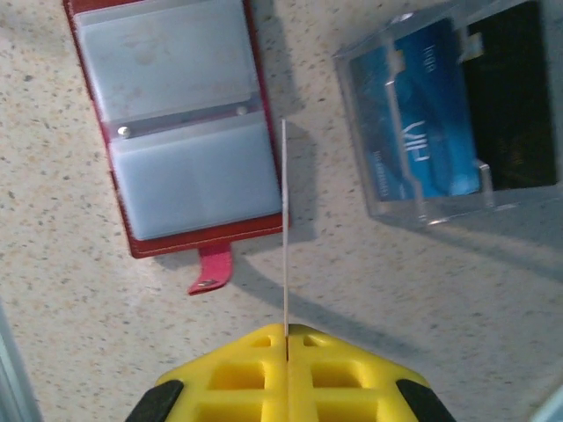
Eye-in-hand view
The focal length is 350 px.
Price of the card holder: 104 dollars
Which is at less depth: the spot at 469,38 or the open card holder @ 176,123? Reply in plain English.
Comparing the spot at 469,38 with the open card holder @ 176,123, the nearer to the camera is the spot at 469,38.
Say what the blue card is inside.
The blue card is inside the clear plastic box.
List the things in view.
In view are an open red card holder with clear sleeves, a clear plastic box, a blue card, a black item, a thin light strip and a yellow gripper on a speckled surface.
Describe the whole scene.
A yellow gripper is held above a pale speckled surface, with a thin, light-coloured strip sticking up between its fingers. An open red-edged card holder with clear sleeves lies at the upper left. A clear plastic box with a blue card and a black item inside is at the upper right.
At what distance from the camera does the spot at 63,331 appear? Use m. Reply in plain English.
The spot at 63,331 has a depth from the camera of 0.236 meters.
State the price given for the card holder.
104 dollars
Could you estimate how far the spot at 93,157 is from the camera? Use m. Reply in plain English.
The distance between the lens and the spot at 93,157 is 0.215 meters.
